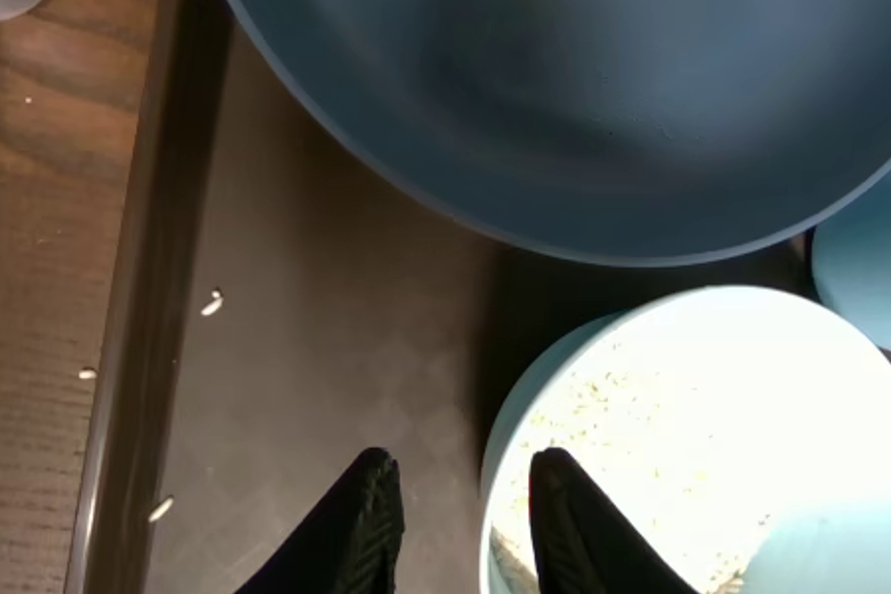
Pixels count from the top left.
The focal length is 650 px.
If this photo were placed immediately to the right of another photo, would the bowl at (820, 420) be closer to the join than to this photo's outer edge?
Answer: no
Panning which way, left or right, would carry the bowl at (820, 420) out of view before it ever reaches the centre?
Answer: left
